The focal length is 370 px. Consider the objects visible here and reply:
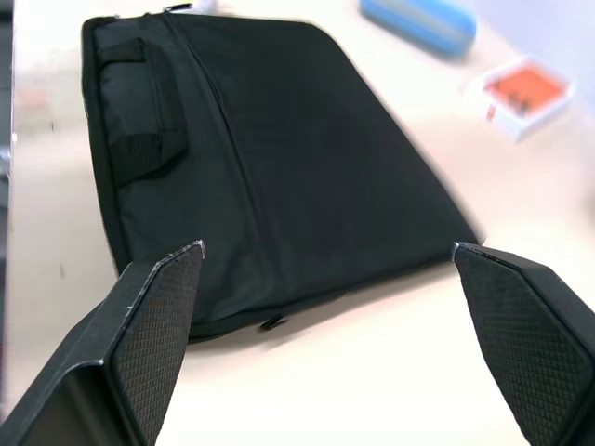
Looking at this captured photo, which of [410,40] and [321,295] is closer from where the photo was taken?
[321,295]

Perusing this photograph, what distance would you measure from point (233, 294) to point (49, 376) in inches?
6.98

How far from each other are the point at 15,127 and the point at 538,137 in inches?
25.29

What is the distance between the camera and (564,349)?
0.062 meters

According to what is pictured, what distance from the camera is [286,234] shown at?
0.881 ft

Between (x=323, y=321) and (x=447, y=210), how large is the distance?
0.511 ft

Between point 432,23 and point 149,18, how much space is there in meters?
0.408

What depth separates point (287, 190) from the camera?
0.295 m

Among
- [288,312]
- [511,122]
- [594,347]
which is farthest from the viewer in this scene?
[511,122]

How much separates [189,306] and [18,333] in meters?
0.212

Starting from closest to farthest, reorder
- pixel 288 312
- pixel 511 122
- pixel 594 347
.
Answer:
pixel 594 347 → pixel 288 312 → pixel 511 122

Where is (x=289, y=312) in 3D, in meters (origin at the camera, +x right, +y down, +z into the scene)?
(-0.005, 0.060, 0.234)

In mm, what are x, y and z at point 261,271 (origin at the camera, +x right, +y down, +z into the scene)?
(-23, 35, 245)

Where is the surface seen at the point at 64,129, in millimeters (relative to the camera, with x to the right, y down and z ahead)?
(-216, -83, 338)

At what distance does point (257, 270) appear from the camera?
0.805ft

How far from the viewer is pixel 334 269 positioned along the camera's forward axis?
0.855 ft

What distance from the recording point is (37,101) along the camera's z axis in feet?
1.156

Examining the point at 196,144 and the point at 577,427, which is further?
the point at 196,144

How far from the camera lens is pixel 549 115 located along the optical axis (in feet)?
1.772

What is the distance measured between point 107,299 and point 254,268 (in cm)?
17.9

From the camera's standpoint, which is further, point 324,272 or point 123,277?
point 324,272

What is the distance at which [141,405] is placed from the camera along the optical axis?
2.55 inches

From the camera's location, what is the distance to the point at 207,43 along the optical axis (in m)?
0.403
